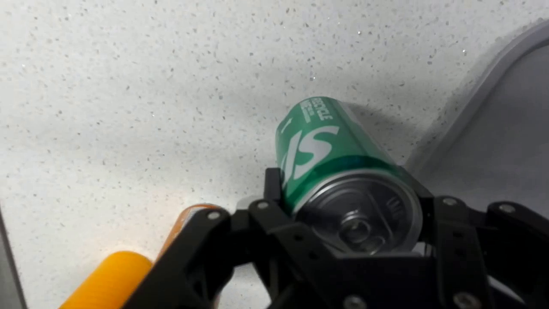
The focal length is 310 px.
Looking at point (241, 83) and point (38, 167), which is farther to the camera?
point (38, 167)

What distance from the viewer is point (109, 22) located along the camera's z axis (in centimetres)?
22.7

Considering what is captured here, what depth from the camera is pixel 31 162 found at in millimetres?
280

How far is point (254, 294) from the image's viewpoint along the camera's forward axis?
0.337 metres

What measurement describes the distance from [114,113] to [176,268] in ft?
0.680

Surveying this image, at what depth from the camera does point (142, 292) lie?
8.1 cm

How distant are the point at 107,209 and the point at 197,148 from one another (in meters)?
0.115

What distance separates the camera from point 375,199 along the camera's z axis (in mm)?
129

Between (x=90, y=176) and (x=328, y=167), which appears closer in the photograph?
(x=328, y=167)

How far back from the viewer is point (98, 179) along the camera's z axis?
28.4 centimetres

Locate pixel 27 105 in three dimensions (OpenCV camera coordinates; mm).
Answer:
(-205, -37, 257)

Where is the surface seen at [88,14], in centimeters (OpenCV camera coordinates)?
(-13.6, -9.8, 22.5)

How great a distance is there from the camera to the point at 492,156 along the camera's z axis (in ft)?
0.833

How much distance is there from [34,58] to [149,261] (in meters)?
0.210

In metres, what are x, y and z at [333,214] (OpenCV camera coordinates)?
(0.024, 0.027, 0.132)

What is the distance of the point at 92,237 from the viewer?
0.314 meters

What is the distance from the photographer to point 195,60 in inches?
9.26

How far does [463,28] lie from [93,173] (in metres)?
0.319

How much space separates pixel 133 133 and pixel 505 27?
0.953 feet

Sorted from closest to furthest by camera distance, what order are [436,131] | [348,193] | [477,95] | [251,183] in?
[348,193]
[477,95]
[436,131]
[251,183]

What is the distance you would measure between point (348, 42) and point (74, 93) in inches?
8.57

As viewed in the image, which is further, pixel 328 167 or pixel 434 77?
pixel 434 77

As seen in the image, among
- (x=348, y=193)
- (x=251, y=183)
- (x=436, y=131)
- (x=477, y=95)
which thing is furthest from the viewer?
(x=251, y=183)
